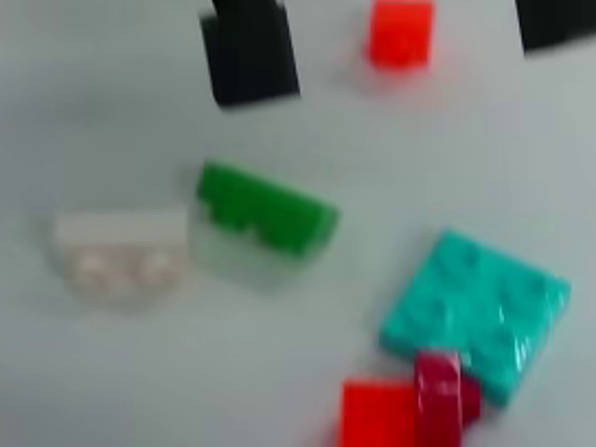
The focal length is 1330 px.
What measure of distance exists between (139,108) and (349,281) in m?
0.075

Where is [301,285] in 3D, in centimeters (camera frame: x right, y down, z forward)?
(0.1, 1.4, 30.7)

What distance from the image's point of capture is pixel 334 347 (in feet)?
0.977

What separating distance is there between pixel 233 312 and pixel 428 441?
0.189 feet

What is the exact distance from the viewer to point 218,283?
0.308 m

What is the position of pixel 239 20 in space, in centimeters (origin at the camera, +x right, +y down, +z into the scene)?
(-1.0, -3.6, 23.6)

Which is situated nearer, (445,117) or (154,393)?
(154,393)

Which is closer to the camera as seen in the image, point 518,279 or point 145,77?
point 518,279

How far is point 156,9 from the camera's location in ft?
1.180

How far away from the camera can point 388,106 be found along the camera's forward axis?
1.105 feet

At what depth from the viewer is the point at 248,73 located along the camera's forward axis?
0.784 feet

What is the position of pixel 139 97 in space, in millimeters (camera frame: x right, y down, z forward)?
(-41, -33, 342)

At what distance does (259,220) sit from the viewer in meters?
0.310

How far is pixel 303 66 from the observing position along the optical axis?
1.133 feet

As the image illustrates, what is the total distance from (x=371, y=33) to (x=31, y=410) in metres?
0.133

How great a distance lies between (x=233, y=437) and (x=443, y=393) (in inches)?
1.82

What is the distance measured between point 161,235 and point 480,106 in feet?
0.287

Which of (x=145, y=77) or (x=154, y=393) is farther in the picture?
(x=145, y=77)

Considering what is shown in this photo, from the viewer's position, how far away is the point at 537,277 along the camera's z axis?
0.972ft

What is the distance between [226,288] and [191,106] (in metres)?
0.056

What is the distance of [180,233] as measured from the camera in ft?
1.003
